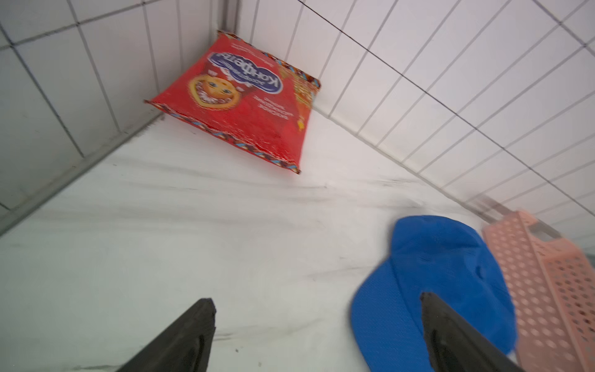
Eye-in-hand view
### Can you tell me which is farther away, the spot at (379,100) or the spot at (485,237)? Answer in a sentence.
I'd go with the spot at (485,237).

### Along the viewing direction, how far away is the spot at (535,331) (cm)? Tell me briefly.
About 32.8 cm from the camera.

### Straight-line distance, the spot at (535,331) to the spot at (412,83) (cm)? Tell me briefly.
Best guess: 42.2 cm.

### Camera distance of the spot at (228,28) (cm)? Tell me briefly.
About 38.5 cm from the camera.

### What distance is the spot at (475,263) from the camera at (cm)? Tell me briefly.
Around 27.0 cm.

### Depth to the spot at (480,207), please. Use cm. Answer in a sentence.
It's roughly 52.4 cm from the lens.

